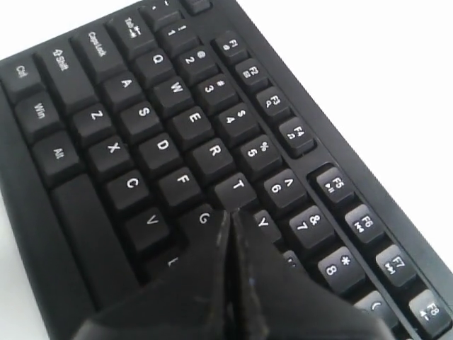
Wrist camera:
In the end effector's frame, what displacement reaches the keyboard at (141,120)?
(A) right 4.0 cm, down 3.3 cm and forward 5.5 cm (B) right 4.0 cm, up 3.3 cm and forward 5.5 cm (C) left 4.0 cm, up 3.3 cm and forward 5.5 cm (D) left 4.0 cm, down 3.3 cm and forward 5.5 cm
Answer: C
